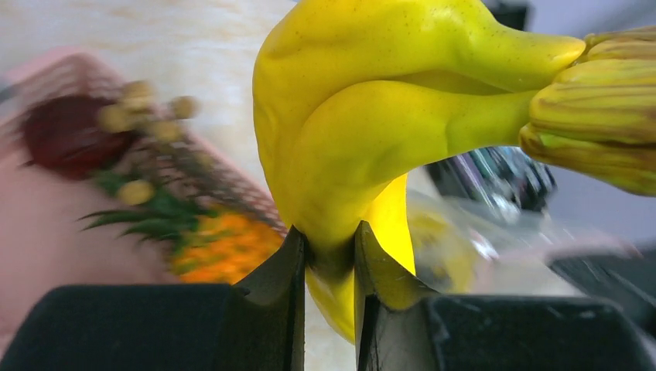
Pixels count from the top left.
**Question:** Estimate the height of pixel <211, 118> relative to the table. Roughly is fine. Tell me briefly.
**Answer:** Pixel <211, 118> is 0 millimetres above the table.

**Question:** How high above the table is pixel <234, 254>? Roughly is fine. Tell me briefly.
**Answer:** Measured up from the table, pixel <234, 254> is at 101 millimetres.

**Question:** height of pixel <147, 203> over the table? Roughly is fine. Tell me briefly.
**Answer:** Measured up from the table, pixel <147, 203> is at 65 millimetres.

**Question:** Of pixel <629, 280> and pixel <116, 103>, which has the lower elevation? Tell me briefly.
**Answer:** The one that's lower is pixel <116, 103>.

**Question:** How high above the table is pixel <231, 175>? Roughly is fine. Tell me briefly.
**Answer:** Relative to the table, the height of pixel <231, 175> is 77 millimetres.

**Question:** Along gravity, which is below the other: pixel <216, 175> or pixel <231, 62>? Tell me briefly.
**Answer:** Of pixel <216, 175> and pixel <231, 62>, pixel <231, 62> is lower.

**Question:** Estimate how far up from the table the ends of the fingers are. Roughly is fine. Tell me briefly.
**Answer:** The tool tip's height over the table is 264 millimetres.

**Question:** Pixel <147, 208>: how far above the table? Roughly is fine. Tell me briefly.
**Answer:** Measured up from the table, pixel <147, 208> is at 62 millimetres.

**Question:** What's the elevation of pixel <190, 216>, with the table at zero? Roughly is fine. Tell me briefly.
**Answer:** Relative to the table, the height of pixel <190, 216> is 78 millimetres.

